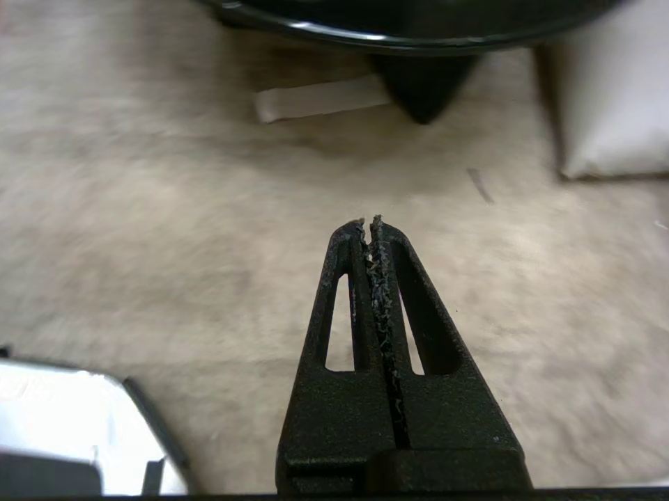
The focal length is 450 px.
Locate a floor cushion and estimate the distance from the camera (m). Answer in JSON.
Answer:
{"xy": [649, 110], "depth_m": 0.847}

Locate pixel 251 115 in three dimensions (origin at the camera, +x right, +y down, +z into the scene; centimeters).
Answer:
(-17.1, -27.8, 91.6)

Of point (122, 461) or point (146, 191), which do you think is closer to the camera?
point (122, 461)

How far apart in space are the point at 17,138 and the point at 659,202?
51.02 inches

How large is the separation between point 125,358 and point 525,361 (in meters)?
0.685

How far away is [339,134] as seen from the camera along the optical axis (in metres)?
0.917

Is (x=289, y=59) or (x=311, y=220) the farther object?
(x=289, y=59)

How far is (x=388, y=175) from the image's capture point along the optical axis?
2.931 feet

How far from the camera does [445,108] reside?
875 mm

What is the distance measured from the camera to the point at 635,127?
2.776 feet

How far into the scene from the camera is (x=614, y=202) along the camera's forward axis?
92.4 cm

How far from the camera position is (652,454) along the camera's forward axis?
0.763 m

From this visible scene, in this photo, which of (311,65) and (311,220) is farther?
(311,65)

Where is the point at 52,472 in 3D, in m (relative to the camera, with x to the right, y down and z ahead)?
(-0.297, 0.234, 0.460)

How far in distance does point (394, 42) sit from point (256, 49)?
588 mm

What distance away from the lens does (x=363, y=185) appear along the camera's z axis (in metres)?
0.881

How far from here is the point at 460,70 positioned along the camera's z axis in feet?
2.478

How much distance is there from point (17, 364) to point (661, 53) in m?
1.185
